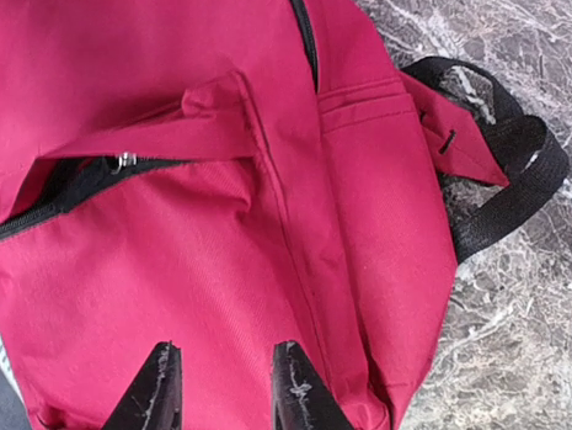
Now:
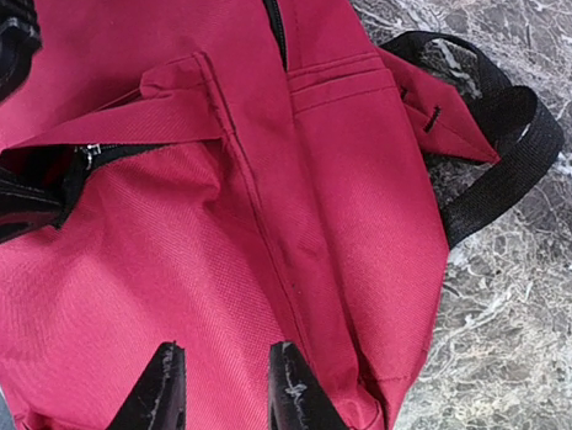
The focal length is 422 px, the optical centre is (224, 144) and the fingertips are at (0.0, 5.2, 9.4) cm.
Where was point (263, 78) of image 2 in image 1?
[296, 99]
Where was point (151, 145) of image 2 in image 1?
[187, 160]
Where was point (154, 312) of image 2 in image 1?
[178, 314]
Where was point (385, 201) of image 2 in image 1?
[401, 218]
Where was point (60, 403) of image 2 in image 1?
[77, 398]
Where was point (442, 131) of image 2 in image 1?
[456, 153]
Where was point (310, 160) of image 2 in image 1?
[334, 178]
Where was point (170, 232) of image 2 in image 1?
[199, 240]
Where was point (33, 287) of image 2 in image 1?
[56, 289]
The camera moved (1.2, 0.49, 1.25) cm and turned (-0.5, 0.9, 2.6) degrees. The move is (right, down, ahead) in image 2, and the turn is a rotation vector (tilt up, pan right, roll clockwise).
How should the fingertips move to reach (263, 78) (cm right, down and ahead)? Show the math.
Match in image 1: (296, 99)
Lens distortion: small
Without the rotation = (296, 99) rotated by (0.5, -0.9, -2.6) degrees = (287, 92)
Shift in x = 287 - 263 = 24 px
Pixels from centre = 287 - 224 = 63 px
Depth = (focal length * move right - pixels from centre * move ahead) / shift = (422 * 1.2 - 63 * 1.25) / 24 = (506.4 - 78.75) / 24 = 427.65 / 24 = 17.8 cm
Right of the camera = (x - centre x) * depth / focal length = (263 - 224) * 17.8 / 422 = 1.6 cm
Down from the camera = (y - centre y) * depth / focal length = (78 - 144) * 17.8 / 422 = -2.8 cm
Offset = (right, down, depth) - fingertips = (1.6, -2.8, 17.8) - (0.0, 5.2, 9.4) = (1.6, -8.0, 8.4) cm
If I closed now, would that point be between the fingertips? no
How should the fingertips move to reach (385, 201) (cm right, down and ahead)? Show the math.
Match in image 1: (401, 218)
Lens distortion: too large to triangulate
Depth by eye: about 19.8 cm
Right of the camera: about 8.0 cm
Down from the camera: about 2.8 cm
Offset = (right, down, depth) - fingertips = (8.0, 2.8, 19.8) - (0.0, 5.2, 9.4) = (8.0, -2.4, 10.4) cm
If I closed now, would that point be between the fingertips? no
